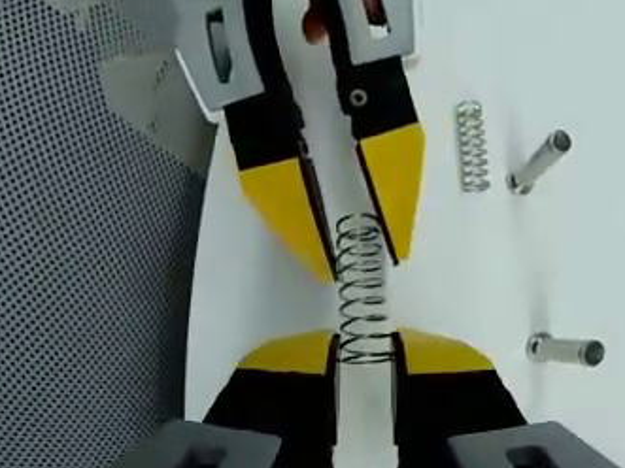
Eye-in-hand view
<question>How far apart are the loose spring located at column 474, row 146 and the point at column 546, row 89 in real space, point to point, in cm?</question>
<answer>7.1cm or so.</answer>
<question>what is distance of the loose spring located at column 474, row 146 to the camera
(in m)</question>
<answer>I'd estimate 0.211m.</answer>
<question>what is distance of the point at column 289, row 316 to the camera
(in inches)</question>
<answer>Close to 8.1in.</answer>
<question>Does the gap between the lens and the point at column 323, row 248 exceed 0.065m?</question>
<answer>Yes</answer>
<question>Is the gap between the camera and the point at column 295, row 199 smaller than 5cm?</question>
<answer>No</answer>
